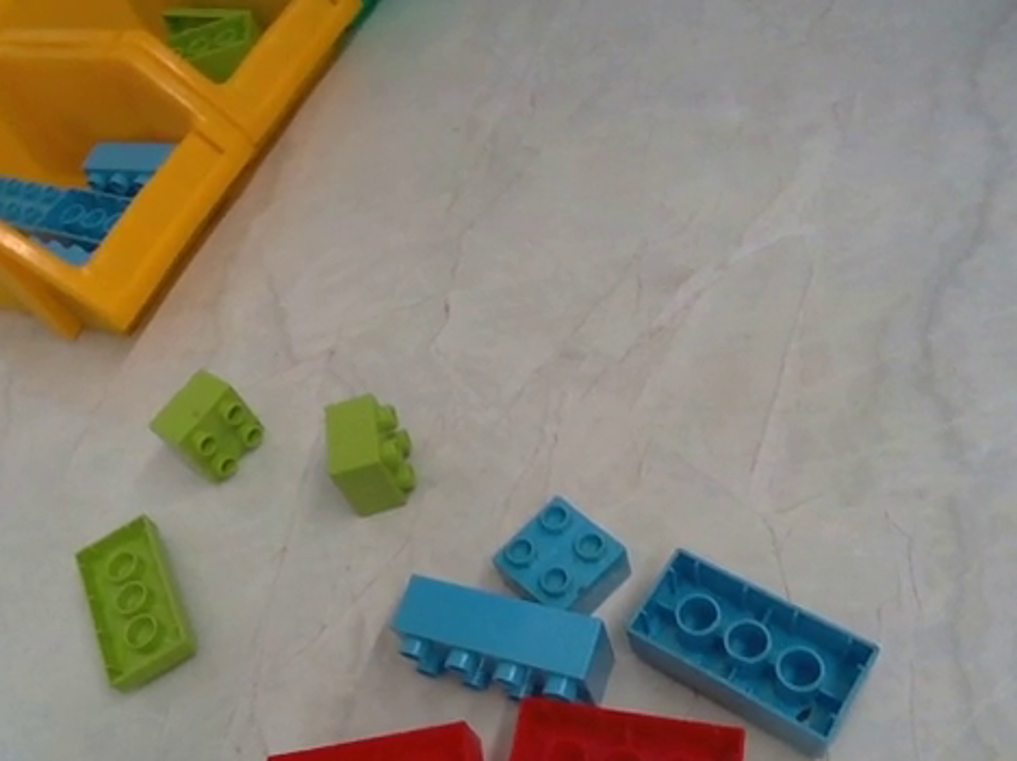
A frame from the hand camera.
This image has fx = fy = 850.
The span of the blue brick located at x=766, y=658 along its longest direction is 63 millimeters.
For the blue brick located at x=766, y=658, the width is 35 millimeters.
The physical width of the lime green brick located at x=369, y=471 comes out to 32 millimeters.
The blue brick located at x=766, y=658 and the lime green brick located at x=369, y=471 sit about 146 millimeters from each other.
